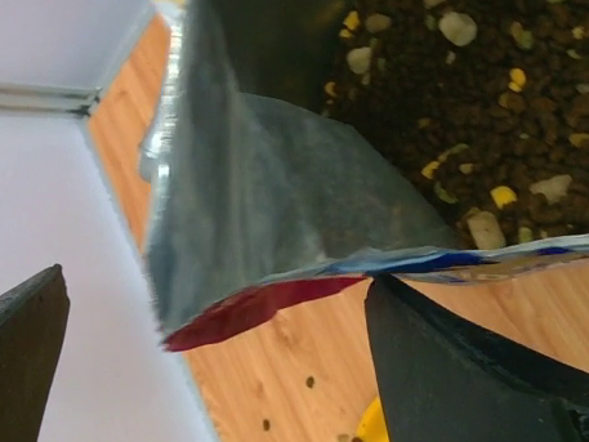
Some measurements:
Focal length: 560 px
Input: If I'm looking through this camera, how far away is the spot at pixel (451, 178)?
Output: 264 mm, roughly.
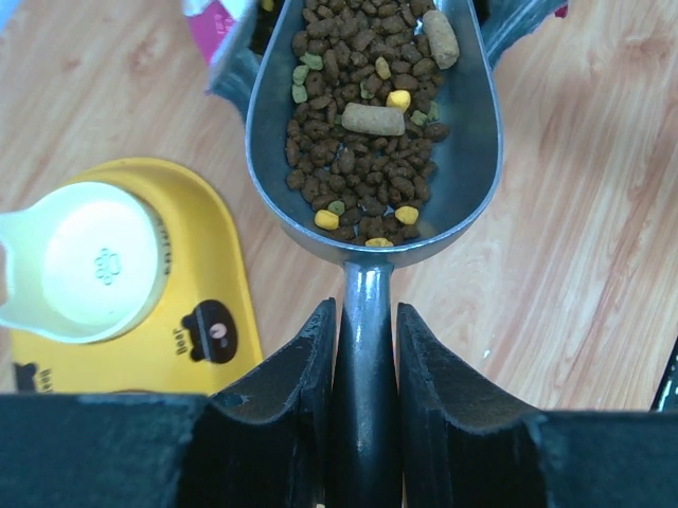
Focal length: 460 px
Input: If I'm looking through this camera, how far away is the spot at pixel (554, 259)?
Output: 382 mm, roughly.
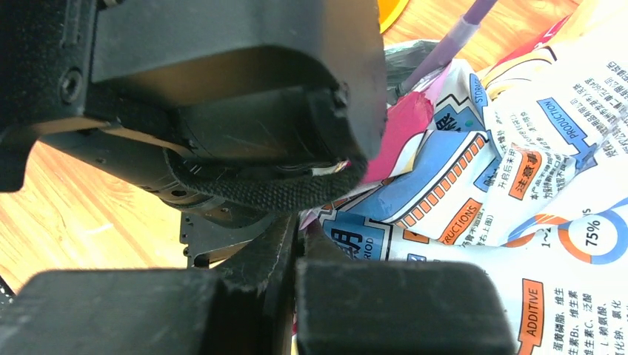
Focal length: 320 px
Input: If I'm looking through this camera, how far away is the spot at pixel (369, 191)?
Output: 146 mm, roughly.
